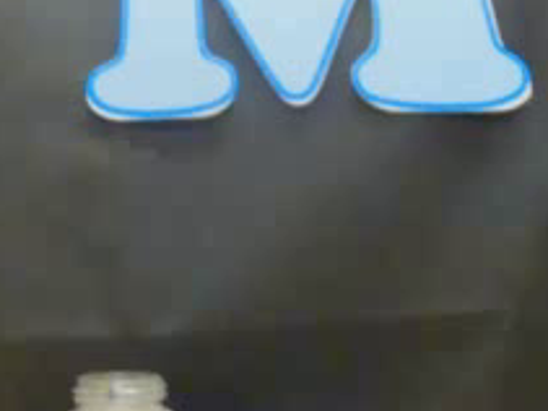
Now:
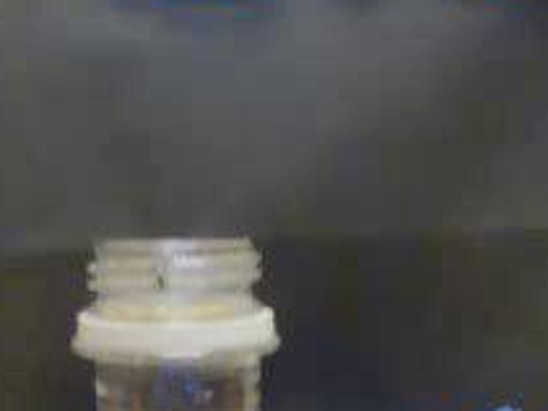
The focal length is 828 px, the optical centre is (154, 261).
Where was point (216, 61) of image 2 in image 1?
[175, 179]
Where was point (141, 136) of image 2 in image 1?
[113, 241]
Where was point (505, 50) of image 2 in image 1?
[420, 162]
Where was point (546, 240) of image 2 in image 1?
[455, 322]
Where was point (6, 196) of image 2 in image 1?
[1, 290]
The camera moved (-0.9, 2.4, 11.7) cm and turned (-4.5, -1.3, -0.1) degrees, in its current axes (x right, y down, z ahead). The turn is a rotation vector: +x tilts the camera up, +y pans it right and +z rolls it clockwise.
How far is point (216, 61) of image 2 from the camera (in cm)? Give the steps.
Same point in image 1: (175, 179)
Lens distortion: too large to triangulate
Estimated depth ≈ 54.1 cm
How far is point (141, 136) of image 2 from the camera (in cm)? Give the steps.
Same point in image 1: (113, 241)
Lens distortion: too large to triangulate
Estimated depth ≈ 54.7 cm
